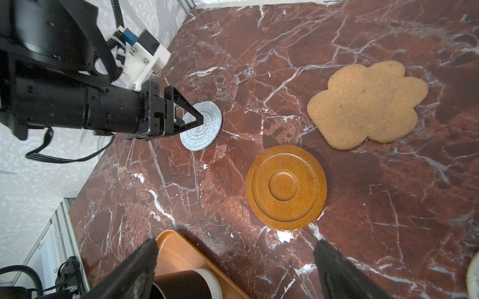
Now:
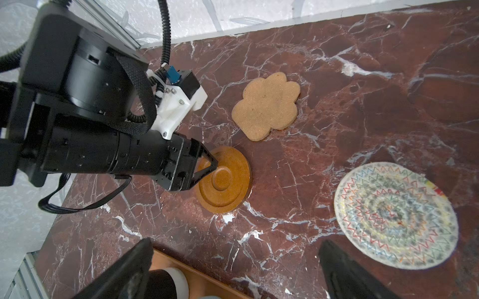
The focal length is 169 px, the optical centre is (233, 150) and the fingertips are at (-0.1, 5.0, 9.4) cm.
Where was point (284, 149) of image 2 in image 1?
[384, 171]
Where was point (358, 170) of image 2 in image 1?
out of view
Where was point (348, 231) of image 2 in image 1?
out of view
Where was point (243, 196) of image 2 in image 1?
[313, 217]
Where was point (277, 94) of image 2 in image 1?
[385, 92]
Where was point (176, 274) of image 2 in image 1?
[210, 279]
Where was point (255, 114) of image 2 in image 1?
[344, 114]
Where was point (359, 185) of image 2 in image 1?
out of view
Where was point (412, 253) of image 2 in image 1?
out of view
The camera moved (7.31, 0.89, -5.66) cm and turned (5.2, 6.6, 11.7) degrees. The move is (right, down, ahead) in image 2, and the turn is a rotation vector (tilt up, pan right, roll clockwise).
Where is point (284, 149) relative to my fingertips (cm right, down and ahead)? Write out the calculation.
In image 1: (384, 171)
Lens distortion: small
Without the rotation = (384, 171) rotated by (-5.2, -6.6, -11.7) degrees = (356, 157)
Shift in x = 356 − 284 = 72 px
Pixels from centre = 356 − 233 = 123 px
Depth = (focal length × move right − pixels from centre × move ahead) / shift = (169 × 7.31 − 123 × (-5.66)) / 72 = (1235.39 − (-696.18)) / 72 = 1931.57 / 72 = 26.8 cm
Right of the camera = (x − centre x) × depth / focal length = (284 − 233) × 26.8 / 169 = 8.1 cm
Down from the camera = (y − centre y) × depth / focal length = (149 − 150) × 26.8 / 169 = -0.2 cm
Offset = (right, down, depth) − fingertips = (8.1, -0.2, 26.8) − (-0.1, 5.0, 9.4) = (8.2, -5.2, 17.4) cm
Would closing now pinch that exact spot? no
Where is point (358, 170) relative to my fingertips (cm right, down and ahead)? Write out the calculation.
In image 1: out of view, so can't triangulate
Depth ≈ 21.5 cm
Right of the camera ≈ 16.1 cm
Down from the camera ≈ 2.4 cm
Offset = (right, down, depth) − fingertips = (16.1, 2.4, 21.5) − (-0.1, 5.0, 9.4) = (16.2, -2.6, 12.1) cm
Would closing now pinch that exact spot? no
